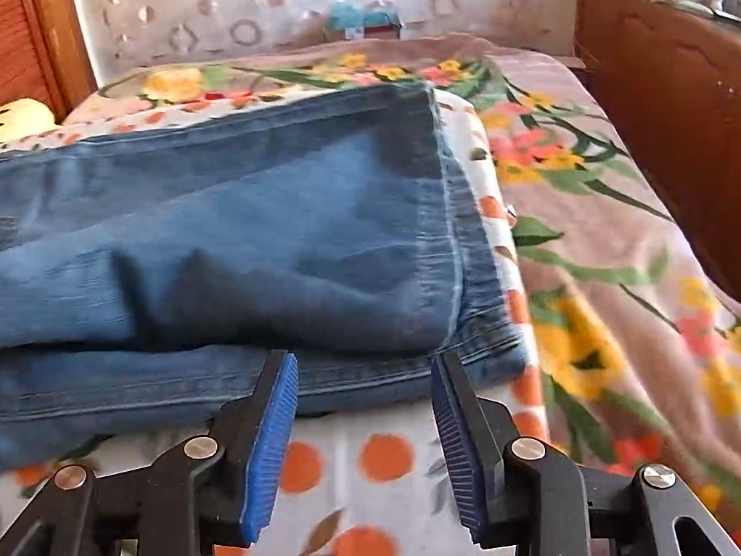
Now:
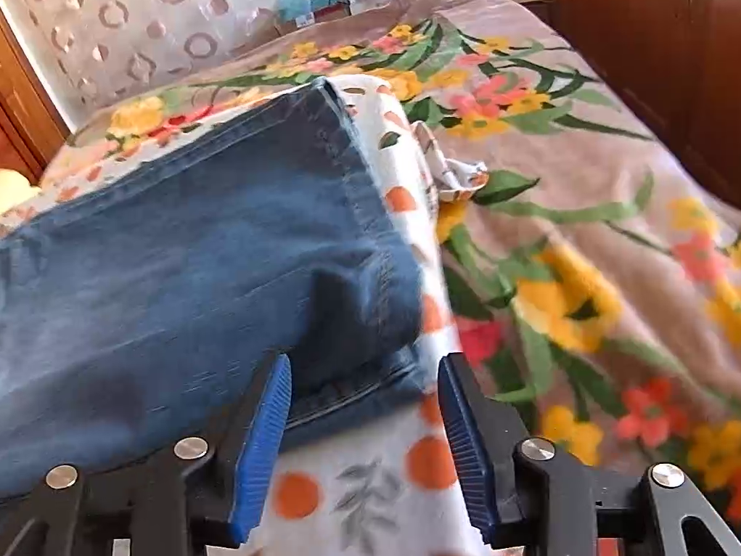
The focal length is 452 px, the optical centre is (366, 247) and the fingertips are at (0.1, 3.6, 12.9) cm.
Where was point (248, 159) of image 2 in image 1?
[337, 135]
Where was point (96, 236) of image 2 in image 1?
[163, 170]
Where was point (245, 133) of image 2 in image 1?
[346, 109]
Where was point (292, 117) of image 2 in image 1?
[396, 107]
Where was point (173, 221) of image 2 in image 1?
[249, 175]
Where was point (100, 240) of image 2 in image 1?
[167, 175]
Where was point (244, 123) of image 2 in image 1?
[345, 98]
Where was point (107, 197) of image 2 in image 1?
[183, 136]
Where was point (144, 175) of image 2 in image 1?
[228, 123]
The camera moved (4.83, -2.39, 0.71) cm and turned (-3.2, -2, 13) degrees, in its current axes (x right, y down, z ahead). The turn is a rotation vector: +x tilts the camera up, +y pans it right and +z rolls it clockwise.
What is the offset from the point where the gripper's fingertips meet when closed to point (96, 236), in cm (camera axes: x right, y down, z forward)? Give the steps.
In image 1: (163, 170)
Lens distortion: too large to triangulate
Estimated depth ~ 25.9 cm
Right of the camera ~ -17.7 cm
Down from the camera ~ -0.8 cm
Offset = (right, down, depth) - fingertips = (-17.7, -0.8, 25.9) - (0.1, 3.6, 12.9) = (-17.8, -4.4, 13.0) cm
Would closing now pinch that exact spot? no
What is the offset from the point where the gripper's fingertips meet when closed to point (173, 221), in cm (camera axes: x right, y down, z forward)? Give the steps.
In image 1: (249, 175)
Lens distortion: too large to triangulate
Estimated depth ~ 25.2 cm
Right of the camera ~ -11.5 cm
Down from the camera ~ -1.6 cm
Offset = (right, down, depth) - fingertips = (-11.5, -1.6, 25.2) - (0.1, 3.6, 12.9) = (-11.6, -5.2, 12.3) cm
Would closing now pinch that exact spot? no
